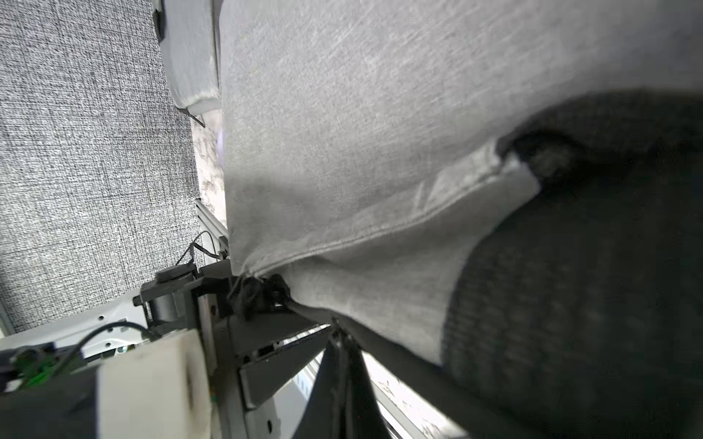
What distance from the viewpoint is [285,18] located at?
0.126 metres

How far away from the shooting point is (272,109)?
0.475ft

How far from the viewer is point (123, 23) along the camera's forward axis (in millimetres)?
503

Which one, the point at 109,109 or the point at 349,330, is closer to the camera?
the point at 349,330

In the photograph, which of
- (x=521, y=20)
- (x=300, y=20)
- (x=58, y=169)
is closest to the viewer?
(x=521, y=20)

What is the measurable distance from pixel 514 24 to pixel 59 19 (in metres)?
0.744

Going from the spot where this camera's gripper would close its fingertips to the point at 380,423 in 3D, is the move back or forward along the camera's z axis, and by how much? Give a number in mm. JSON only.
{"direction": "back", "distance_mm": 36}

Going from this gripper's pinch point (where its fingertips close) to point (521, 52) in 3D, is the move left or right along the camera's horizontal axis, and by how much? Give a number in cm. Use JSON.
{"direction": "right", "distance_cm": 4.5}

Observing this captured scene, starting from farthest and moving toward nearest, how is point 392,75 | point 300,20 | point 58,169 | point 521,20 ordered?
point 58,169 → point 300,20 → point 392,75 → point 521,20

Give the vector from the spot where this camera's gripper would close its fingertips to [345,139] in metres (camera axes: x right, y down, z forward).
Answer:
(-0.001, -0.083, 0.014)

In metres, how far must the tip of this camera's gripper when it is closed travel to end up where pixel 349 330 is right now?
0.013

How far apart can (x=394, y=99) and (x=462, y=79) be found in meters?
0.024

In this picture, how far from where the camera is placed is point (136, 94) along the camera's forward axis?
0.542m

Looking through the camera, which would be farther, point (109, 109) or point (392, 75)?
point (109, 109)

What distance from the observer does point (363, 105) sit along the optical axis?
10.0cm

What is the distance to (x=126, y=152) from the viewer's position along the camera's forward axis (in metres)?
0.557

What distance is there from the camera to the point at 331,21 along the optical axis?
0.106 metres

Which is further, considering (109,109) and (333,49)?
(109,109)

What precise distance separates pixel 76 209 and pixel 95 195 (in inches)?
1.61

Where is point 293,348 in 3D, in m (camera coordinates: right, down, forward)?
(-0.031, 0.073, 0.147)

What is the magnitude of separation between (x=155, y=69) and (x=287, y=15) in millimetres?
621

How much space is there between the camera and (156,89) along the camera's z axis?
1.845 feet

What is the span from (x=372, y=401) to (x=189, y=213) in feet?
2.467

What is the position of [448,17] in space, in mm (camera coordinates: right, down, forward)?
(31, -55, 73)

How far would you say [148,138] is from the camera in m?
0.576

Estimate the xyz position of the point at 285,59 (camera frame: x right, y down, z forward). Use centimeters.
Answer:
(-3.2, -7.8, 13.0)

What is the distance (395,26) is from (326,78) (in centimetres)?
3.7
